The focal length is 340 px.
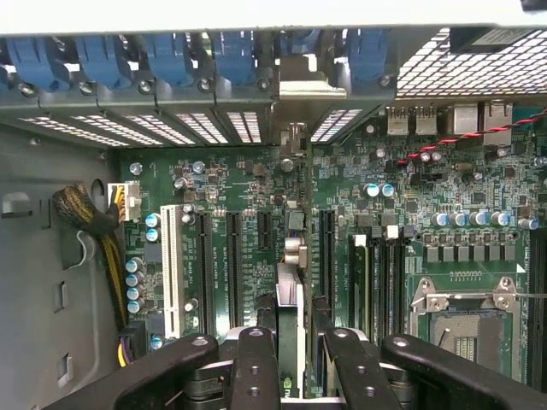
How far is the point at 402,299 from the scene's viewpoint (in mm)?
223

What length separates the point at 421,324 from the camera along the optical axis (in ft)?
0.74

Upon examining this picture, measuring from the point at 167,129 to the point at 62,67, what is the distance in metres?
0.06

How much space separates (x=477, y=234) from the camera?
225mm

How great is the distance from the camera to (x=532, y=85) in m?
0.17

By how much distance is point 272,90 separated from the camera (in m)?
0.12

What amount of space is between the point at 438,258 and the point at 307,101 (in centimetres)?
16.2

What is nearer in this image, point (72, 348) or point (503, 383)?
point (503, 383)

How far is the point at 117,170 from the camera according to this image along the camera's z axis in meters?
0.22

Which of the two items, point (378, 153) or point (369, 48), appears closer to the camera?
point (369, 48)

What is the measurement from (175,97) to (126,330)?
0.536 feet

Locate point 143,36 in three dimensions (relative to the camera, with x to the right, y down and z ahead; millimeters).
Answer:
(-41, -54, 105)

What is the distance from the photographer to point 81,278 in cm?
18.7

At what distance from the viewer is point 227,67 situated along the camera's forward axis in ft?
0.34

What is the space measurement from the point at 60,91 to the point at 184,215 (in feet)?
0.38

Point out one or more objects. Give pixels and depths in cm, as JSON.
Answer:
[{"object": "CPU socket", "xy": [462, 319], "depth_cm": 22.6}, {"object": "gpu", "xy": [290, 295], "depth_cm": 13.9}]

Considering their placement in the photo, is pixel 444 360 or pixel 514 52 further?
pixel 514 52

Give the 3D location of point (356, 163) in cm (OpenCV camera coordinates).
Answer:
(5.6, -3.0, 22.3)
